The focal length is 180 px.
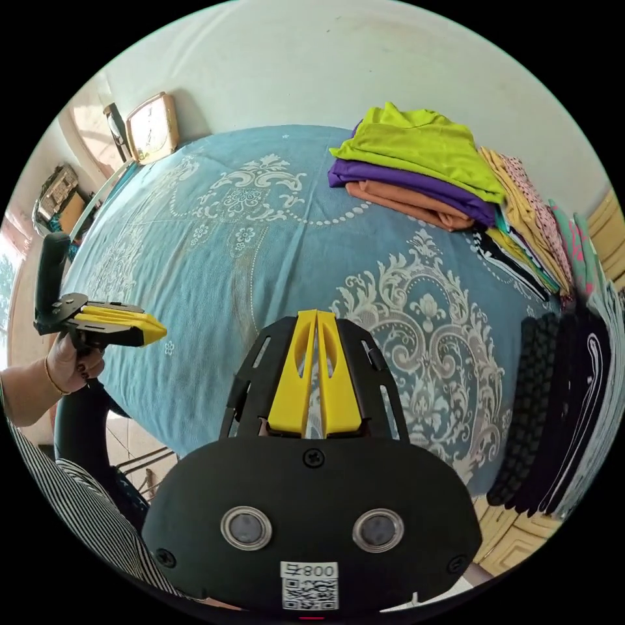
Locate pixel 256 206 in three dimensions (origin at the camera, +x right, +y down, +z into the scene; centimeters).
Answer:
(-14.4, -27.3, 39.1)

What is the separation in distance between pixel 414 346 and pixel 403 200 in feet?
1.030

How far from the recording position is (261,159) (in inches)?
17.92

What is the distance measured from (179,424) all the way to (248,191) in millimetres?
570

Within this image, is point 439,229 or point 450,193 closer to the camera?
point 450,193

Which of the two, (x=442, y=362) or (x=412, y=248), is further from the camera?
(x=412, y=248)

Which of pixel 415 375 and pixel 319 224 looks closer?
pixel 415 375

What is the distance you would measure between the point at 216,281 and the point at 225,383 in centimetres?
19.7

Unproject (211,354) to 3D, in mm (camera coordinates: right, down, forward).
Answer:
(-181, 66, 286)

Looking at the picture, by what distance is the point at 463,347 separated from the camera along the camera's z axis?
274 mm

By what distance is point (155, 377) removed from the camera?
0.272 meters

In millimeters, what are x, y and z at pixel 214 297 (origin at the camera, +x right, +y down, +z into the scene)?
(-194, -37, 320)

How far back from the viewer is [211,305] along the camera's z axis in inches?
12.41

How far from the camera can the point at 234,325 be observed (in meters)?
0.301

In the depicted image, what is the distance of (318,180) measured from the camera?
0.411 m

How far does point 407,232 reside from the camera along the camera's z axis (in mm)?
350

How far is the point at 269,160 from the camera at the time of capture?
17.68 inches

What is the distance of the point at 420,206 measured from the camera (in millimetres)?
322

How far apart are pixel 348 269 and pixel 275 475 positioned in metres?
0.324

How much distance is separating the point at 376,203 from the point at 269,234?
0.264 metres

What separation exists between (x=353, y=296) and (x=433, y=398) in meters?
0.228
